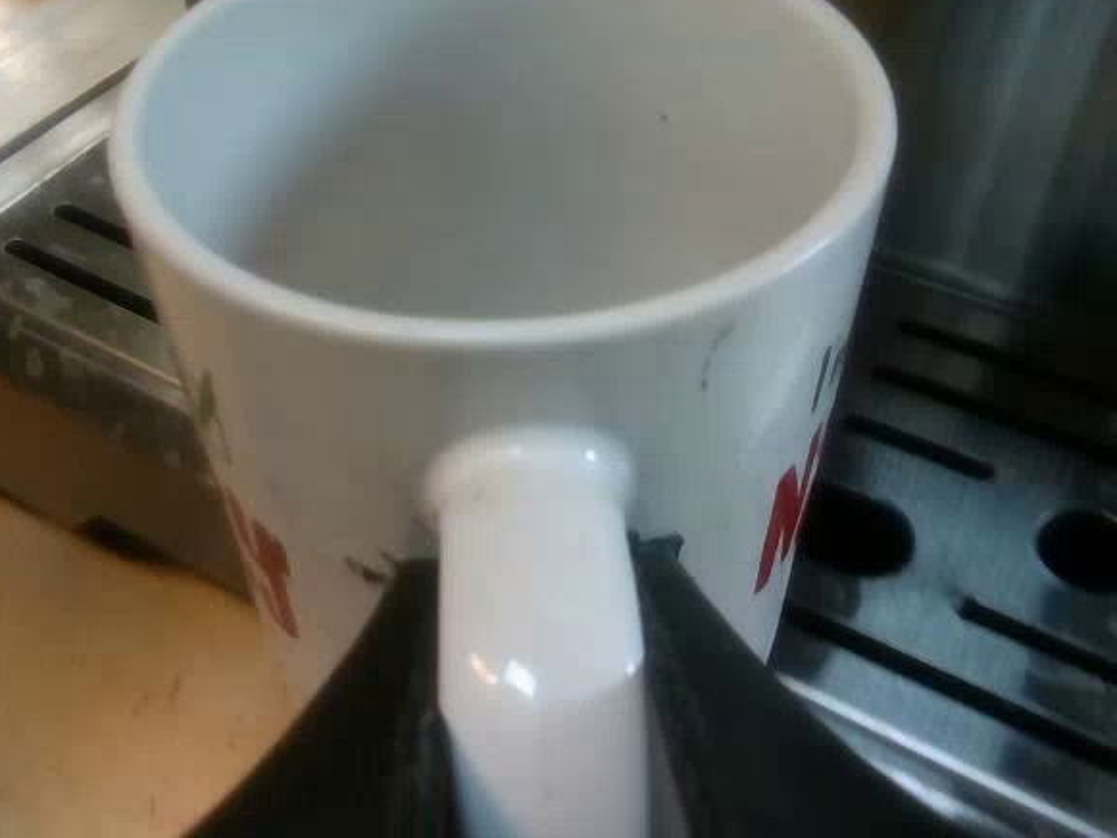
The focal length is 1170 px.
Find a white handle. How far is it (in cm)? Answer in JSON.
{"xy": [537, 602], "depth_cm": 9.4}
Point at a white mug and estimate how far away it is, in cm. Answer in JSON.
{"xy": [498, 202], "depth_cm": 17.2}
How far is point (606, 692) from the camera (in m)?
0.088
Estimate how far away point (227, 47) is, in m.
0.139
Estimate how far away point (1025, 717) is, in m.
0.192
